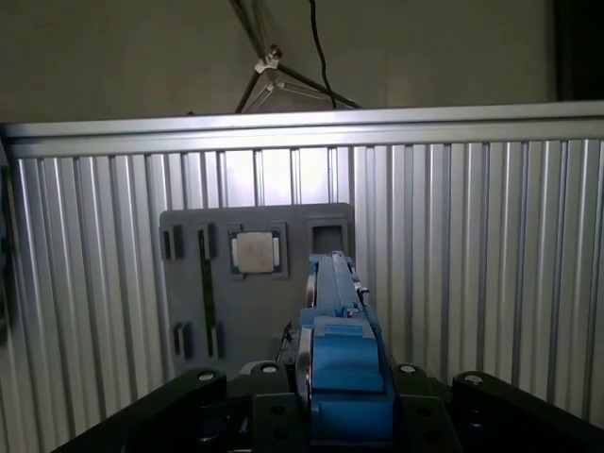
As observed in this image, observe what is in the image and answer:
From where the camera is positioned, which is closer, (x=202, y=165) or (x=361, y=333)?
(x=361, y=333)

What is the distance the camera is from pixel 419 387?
10.3cm

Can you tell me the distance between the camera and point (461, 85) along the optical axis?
110.0 centimetres

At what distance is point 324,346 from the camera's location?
113 mm

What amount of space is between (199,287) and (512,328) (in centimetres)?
34.3

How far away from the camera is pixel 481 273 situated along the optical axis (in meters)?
0.401

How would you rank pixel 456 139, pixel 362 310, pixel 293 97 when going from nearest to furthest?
pixel 362 310, pixel 456 139, pixel 293 97

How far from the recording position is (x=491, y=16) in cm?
108.1

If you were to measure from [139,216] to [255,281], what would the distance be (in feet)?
0.475

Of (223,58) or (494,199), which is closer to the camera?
(494,199)

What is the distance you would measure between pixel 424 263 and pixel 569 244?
15.5cm

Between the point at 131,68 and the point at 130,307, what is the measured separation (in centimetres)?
99.3

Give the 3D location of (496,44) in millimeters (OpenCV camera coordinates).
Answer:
(575, -550, 1087)

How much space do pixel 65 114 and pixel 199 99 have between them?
17.14 inches

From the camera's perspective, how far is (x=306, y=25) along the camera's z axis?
1.093m

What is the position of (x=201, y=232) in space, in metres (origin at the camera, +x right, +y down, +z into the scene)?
(-0.100, 0.001, 0.375)

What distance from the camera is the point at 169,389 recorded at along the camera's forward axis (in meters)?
0.100

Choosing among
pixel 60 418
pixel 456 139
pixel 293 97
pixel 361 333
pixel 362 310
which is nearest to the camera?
pixel 361 333

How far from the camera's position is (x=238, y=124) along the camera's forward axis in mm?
390

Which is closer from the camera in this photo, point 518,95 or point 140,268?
point 140,268

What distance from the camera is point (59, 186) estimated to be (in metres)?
0.404

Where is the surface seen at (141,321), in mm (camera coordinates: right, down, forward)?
(-179, 100, 416)

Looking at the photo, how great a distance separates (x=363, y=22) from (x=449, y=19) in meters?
0.251
